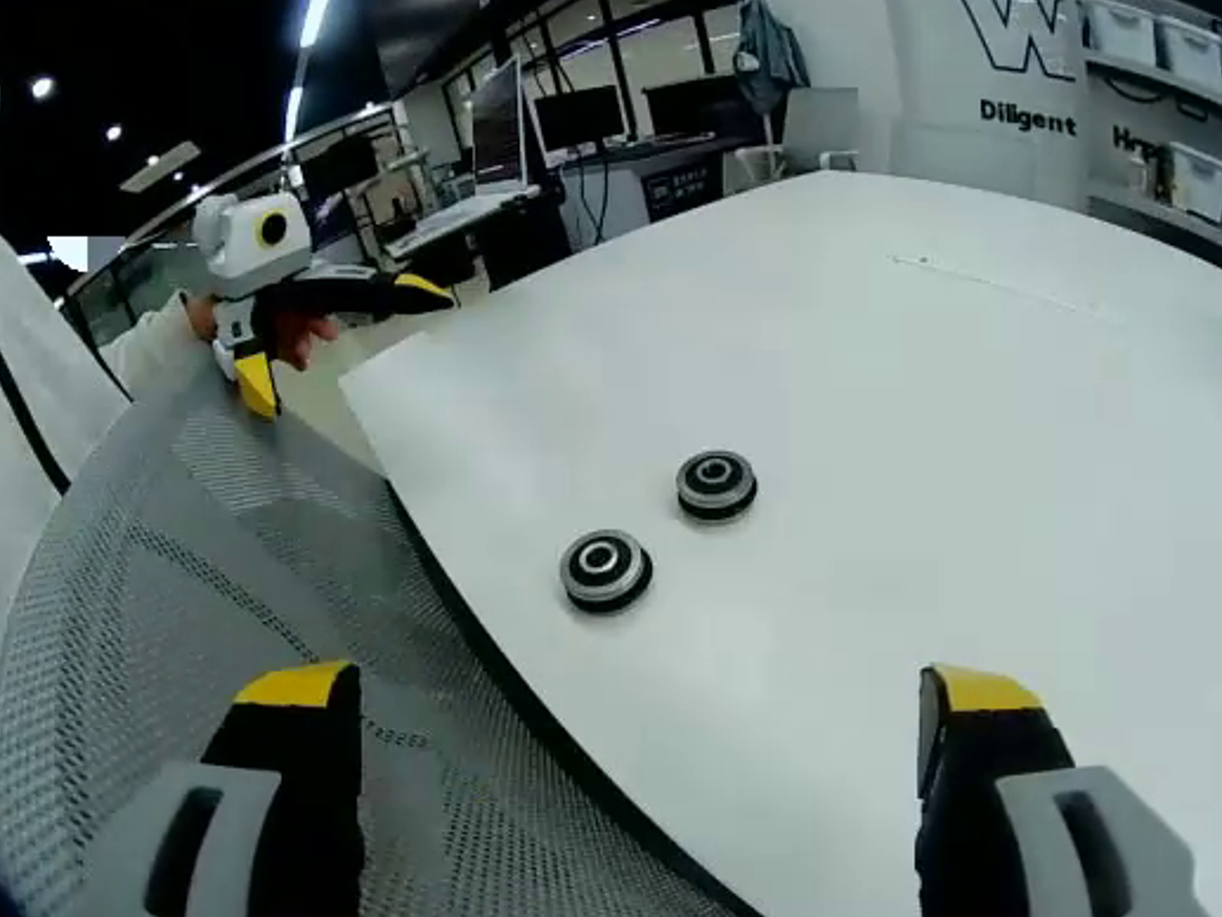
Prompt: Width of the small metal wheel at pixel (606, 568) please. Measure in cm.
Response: 4.2 cm

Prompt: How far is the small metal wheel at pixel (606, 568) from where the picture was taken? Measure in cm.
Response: 22.8 cm

